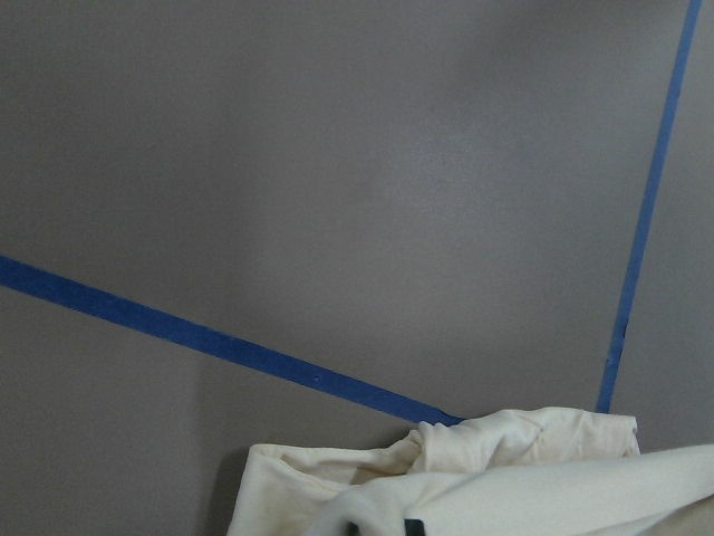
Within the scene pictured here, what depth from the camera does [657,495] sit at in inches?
10.48

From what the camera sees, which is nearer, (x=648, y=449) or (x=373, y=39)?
(x=373, y=39)

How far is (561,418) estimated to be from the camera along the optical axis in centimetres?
26.8

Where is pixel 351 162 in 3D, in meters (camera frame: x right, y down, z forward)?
(-0.003, -0.050, 0.241)

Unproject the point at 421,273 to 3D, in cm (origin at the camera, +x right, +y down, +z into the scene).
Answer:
(3.1, 0.1, 25.1)

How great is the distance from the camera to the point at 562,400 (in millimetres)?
280

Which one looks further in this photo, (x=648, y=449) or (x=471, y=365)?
(x=648, y=449)

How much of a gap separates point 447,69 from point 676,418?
0.811 ft

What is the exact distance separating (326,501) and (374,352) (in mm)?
67

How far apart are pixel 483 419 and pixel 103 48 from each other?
0.751 feet

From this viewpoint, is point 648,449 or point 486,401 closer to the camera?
point 486,401

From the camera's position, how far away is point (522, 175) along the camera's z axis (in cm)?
27.8

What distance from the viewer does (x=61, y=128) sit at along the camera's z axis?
0.195 metres

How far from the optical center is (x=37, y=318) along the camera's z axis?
189 mm

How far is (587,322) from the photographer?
290mm

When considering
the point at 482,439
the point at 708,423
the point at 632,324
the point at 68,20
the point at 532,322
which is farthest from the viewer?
the point at 708,423

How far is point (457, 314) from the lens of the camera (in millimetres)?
257

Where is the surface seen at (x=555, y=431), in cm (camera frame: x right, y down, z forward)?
(10.1, 8.2, 26.5)

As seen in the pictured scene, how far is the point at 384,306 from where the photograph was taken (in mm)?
242

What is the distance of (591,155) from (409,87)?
120 millimetres

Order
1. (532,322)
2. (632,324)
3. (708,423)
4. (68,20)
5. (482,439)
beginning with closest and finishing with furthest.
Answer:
(68,20) → (482,439) → (532,322) → (632,324) → (708,423)

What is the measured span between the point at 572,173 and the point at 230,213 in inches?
7.58

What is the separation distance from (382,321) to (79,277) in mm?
127
